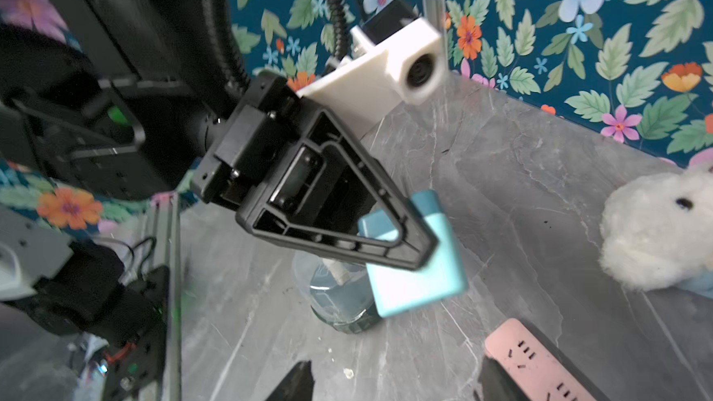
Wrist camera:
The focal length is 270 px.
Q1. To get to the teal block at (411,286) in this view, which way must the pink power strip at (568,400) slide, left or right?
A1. left

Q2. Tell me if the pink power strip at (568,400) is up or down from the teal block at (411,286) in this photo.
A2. down

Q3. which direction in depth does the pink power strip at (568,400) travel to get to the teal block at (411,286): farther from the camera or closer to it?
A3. closer

